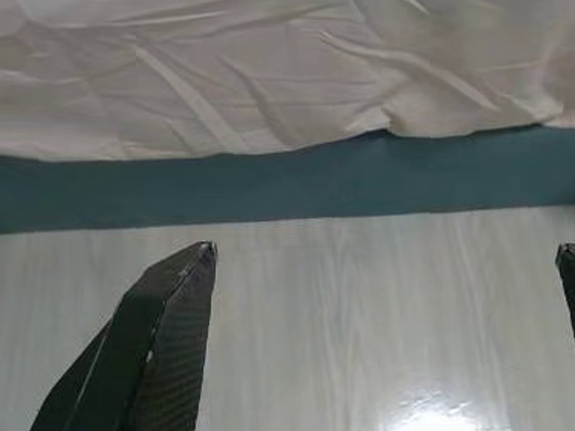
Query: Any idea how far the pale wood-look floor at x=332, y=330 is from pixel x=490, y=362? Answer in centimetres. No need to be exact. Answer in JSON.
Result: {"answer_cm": 19}
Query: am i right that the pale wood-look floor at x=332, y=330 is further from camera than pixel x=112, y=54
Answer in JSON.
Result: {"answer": true}
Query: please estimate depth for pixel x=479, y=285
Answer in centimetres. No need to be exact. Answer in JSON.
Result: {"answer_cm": 78}
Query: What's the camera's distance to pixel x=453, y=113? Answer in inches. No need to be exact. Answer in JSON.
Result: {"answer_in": 23}
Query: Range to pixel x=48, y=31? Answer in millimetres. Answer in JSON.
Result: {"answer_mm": 491}
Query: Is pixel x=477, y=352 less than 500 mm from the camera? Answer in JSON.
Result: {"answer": false}
